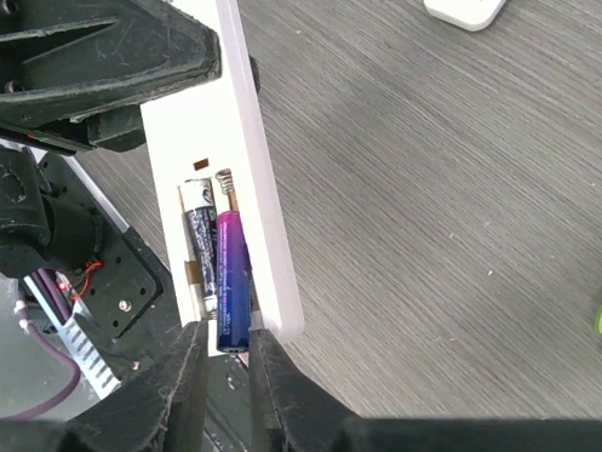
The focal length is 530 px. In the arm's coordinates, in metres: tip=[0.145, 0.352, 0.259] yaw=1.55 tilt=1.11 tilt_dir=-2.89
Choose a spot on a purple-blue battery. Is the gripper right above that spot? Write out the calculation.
Purple-blue battery: pixel (231, 249)
Going straight down, the gripper lands at: (236, 338)
Error right in the picture ≈ -0.002 m
Error up in the picture ≈ 0.027 m
Picture right, in the arm's axes = (cos(yaw), sin(yaw)) = (cos(1.55), sin(1.55)) = (0.021, 1.000)
Picture up, in the arm's axes = (-sin(yaw), cos(yaw)) = (-1.000, 0.021)
Move = error right × picture right + error up × picture up = -0.002 × (0.021, 1.000) + 0.027 × (-1.000, 0.021) = (-0.027, -0.001) m
Target = tip + move = (0.145, 0.352) + (-0.027, -0.001) = (0.118, 0.351) m
Distance to move = √((-0.027)² + (-0.001)²) = 0.027 m
Lined up (within 0.02 m)? 0.027 ≥ 0.02, so no
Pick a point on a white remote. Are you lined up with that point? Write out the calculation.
White remote: pixel (474, 15)
Going straight down, the gripper lands at: (236, 338)
Error right in the picture ≈ 0.062 m
Error up in the picture ≈ 0.217 m
Picture right, in the arm's axes = (cos(yaw), sin(yaw)) = (cos(1.55), sin(1.55)) = (0.021, 1.000)
Picture up, in the arm's axes = (-sin(yaw), cos(yaw)) = (-1.000, 0.021)
Move = error right × picture right + error up × picture up = 0.062 × (0.021, 1.000) + 0.217 × (-1.000, 0.021) = (-0.216, 0.067) m
Target = tip + move = (0.145, 0.352) + (-0.216, 0.067) = (-0.071, 0.419) m
Distance to move = √((-0.216)² + 0.067²) = 0.226 m
Lined up (within 0.02 m)? 0.226 ≥ 0.02, so no
